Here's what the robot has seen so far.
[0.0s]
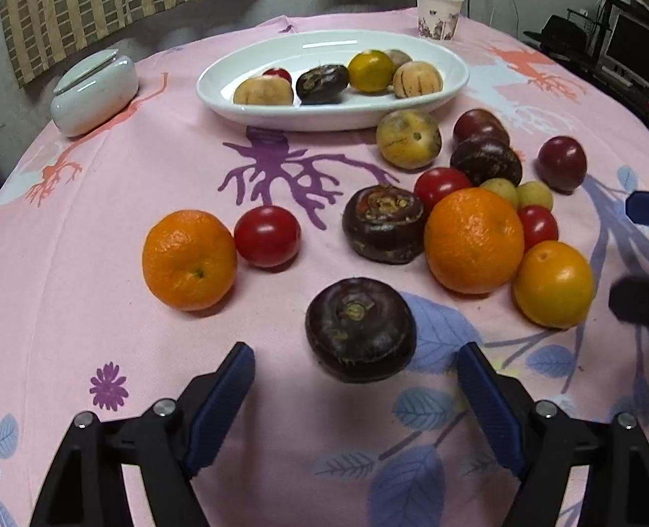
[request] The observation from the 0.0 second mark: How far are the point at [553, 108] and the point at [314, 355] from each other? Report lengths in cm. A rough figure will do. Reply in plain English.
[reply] The vector from the point at [553, 108] to the point at [314, 355] has a length of 34 cm.
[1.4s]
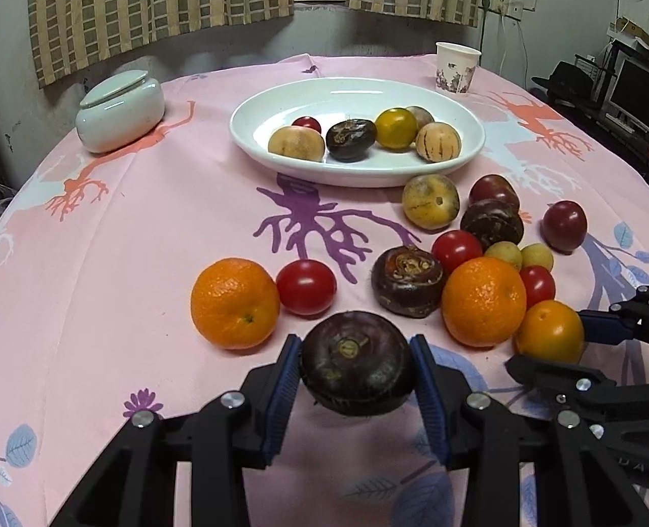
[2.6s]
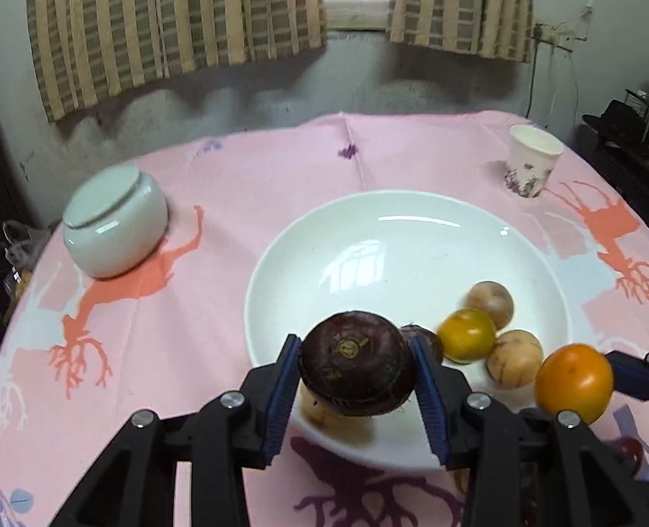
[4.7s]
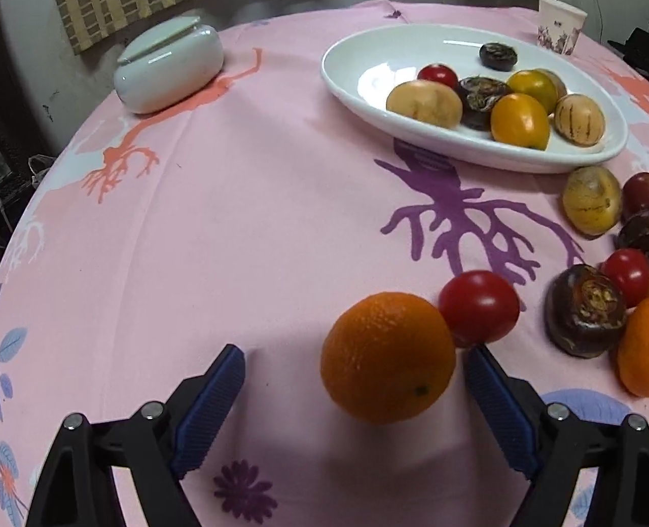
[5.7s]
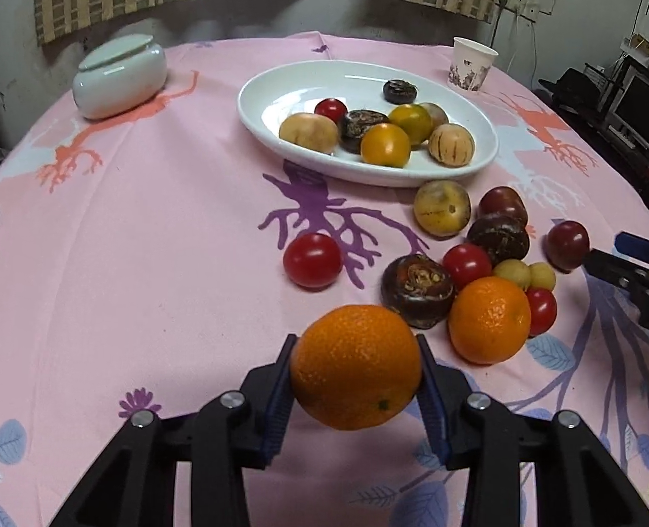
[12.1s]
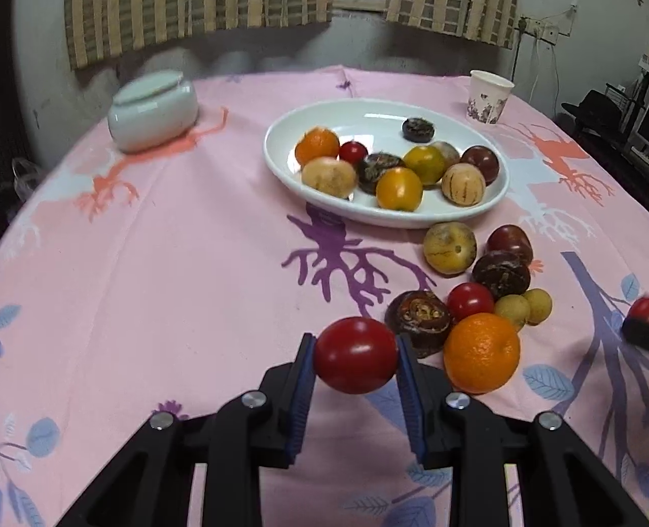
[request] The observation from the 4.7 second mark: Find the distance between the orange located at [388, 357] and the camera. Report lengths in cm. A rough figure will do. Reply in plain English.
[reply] The orange located at [388, 357] sits 8 cm from the camera.
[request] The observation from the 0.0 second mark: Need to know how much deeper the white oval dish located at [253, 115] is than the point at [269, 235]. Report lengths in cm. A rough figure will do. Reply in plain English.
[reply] The depth of the white oval dish located at [253, 115] minus the depth of the point at [269, 235] comes out to 5 cm.
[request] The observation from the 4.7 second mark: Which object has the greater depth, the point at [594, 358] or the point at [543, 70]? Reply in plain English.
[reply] Between the point at [543, 70] and the point at [594, 358], the one that lies farther from the camera is the point at [543, 70].
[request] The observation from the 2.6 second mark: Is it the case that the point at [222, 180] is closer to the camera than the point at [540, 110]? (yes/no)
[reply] yes
